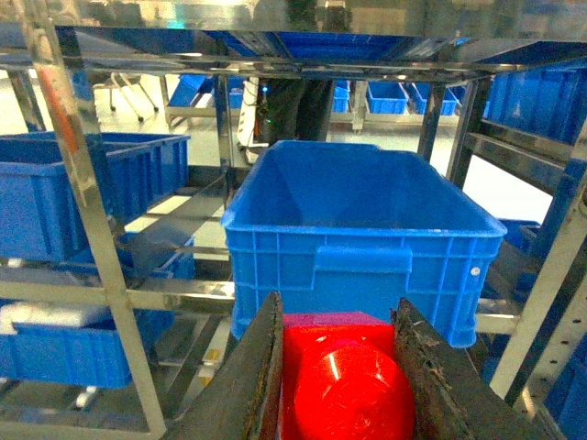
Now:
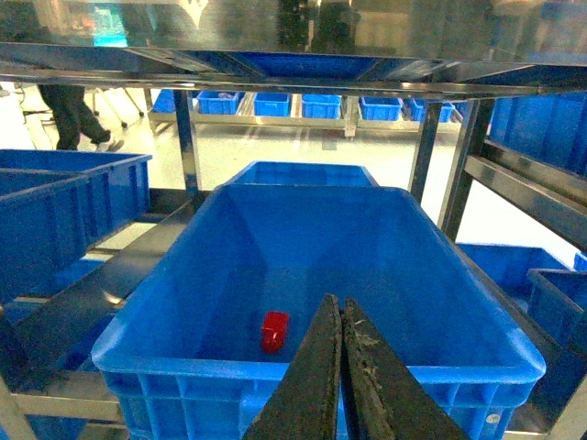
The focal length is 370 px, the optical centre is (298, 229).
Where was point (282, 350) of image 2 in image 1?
hidden
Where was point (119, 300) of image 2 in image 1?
[178, 246]
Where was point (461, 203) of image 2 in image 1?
[461, 179]
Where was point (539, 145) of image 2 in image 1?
[527, 120]
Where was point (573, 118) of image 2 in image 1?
[554, 96]
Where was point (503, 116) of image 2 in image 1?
[499, 100]
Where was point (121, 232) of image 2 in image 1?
[165, 202]
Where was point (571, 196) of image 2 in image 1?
[549, 157]
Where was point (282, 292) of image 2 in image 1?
hidden
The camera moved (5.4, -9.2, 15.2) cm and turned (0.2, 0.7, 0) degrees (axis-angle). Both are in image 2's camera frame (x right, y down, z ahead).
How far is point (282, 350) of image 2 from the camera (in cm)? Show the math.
Same point in image 1: hidden, so can't triangulate
Depth ≈ 49.3 cm
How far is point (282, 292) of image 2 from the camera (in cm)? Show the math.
Same point in image 1: hidden, so can't triangulate
Depth ≈ 62.3 cm
